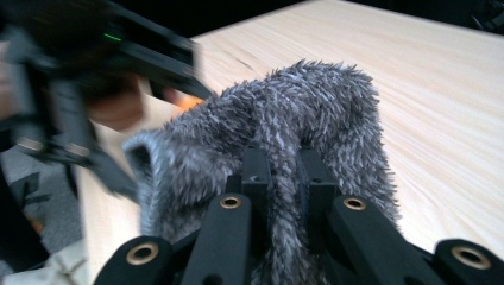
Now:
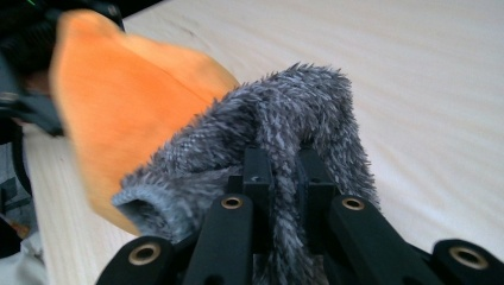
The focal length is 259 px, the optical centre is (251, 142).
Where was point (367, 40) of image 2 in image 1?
[437, 99]
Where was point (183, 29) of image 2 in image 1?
[238, 60]
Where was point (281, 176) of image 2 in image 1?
moved
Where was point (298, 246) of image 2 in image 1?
moved
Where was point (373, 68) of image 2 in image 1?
[447, 131]
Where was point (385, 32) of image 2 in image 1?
[456, 92]
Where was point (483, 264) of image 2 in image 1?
on the gripper
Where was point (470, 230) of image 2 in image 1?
out of view
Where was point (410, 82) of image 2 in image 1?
[493, 153]
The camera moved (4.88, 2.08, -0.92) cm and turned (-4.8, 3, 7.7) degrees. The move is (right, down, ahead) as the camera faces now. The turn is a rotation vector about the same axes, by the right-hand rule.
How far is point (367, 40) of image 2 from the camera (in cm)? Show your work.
Same point in image 1: (437, 99)
Lens distortion: small
Without the rotation = (437, 99) rotated by (4.8, -3, -7.7) degrees = (412, 55)
Disparity in x = 412 - 367 = 45 px
Pixels from centre = 412 - 251 = 161 px
Depth = (focal length * move right - pixels from centre * move ahead) / disparity = (259 * 4.88 - 161 * (-0.92)) / 45 = (1263.92 - (-148.12)) / 45 = 1412.04 / 45 = 31.4 cm
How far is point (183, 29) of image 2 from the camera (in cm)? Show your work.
Same point in image 1: (238, 60)
Lens distortion: small
Without the rotation = (238, 60) rotated by (4.8, -3, -7.7) degrees = (211, 39)
Disparity in x = 211 - 183 = 28 px
Pixels from centre = 211 - 251 = -40 px
Depth = (focal length * move right - pixels from centre * move ahead) / disparity = (259 * 4.88 - (-40) * (-0.92)) / 28 = (1263.92 - 36.8) / 28 = 1227.12 / 28 = 43.8 cm
